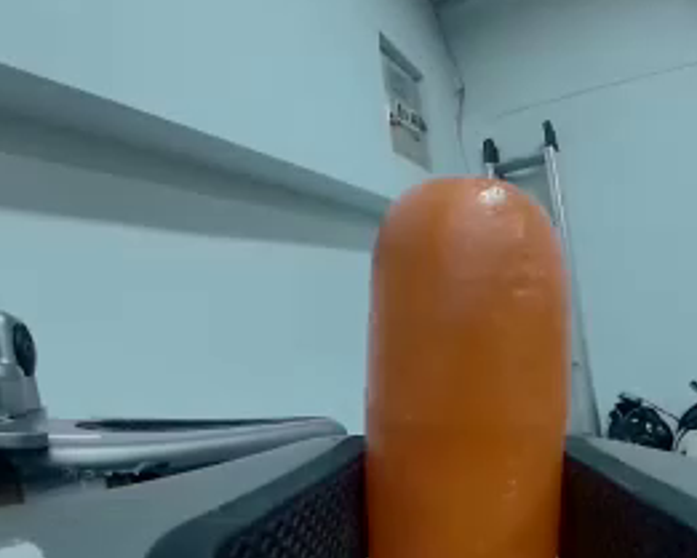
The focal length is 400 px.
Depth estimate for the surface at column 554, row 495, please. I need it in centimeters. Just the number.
8.6
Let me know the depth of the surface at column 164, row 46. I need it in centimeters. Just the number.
69.0
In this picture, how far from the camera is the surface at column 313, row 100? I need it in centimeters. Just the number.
105.4
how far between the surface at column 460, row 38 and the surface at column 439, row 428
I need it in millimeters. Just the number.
2531
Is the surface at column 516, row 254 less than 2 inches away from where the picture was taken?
no
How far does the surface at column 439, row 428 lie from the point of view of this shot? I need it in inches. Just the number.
3.4
